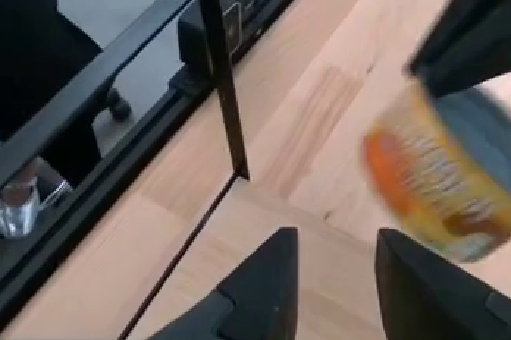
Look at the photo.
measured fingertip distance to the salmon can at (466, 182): 53 millimetres
